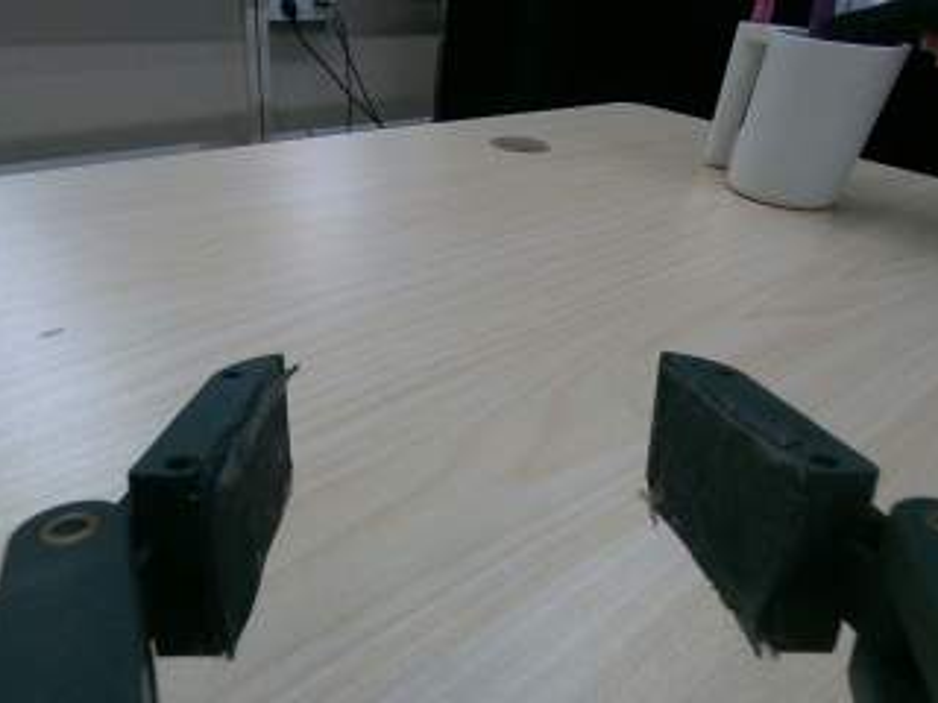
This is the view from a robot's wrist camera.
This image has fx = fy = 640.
The real-world width of the cup at (813,124) is close to 0.101m.
The distance between the lens and the cup at (813,124) is 0.374m.
